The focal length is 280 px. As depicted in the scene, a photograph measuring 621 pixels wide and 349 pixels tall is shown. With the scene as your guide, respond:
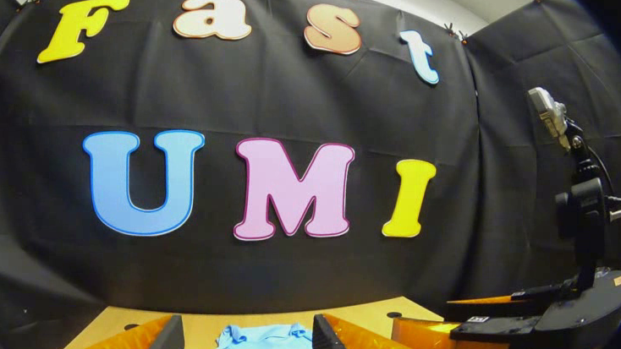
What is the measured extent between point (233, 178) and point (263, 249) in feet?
0.778

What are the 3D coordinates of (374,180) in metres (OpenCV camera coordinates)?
(0.195, 0.018, 0.818)

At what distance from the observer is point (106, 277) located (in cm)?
57.2

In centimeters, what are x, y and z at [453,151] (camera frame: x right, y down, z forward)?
(53.4, -10.5, 91.2)

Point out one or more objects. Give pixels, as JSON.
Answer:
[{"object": "black stalk", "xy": [574, 209]}]

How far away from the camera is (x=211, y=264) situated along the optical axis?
0.676 m

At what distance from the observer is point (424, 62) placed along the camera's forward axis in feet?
2.932

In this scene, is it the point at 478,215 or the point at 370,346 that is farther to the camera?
the point at 478,215

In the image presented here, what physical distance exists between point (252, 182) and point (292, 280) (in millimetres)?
351

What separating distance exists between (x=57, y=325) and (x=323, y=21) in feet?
4.733

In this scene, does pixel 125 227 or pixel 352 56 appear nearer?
pixel 125 227

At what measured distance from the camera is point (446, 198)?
90.2 centimetres

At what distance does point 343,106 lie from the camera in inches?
31.27

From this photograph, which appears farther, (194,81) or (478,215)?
(478,215)

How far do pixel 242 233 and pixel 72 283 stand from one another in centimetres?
58.2

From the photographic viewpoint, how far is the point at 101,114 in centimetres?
56.9

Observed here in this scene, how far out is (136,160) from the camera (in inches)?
23.78

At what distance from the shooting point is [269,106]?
0.730 m
